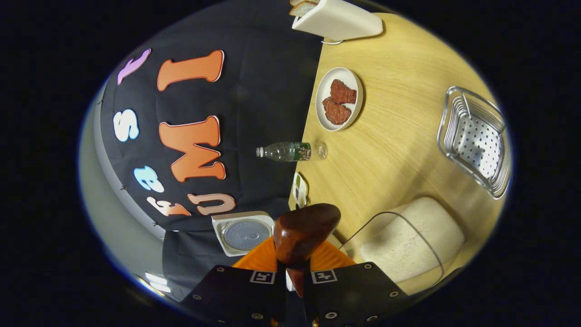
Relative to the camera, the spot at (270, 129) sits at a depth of 60 centimeters.
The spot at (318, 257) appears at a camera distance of 9 centimeters.
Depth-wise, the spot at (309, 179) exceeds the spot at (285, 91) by 13 centimeters.
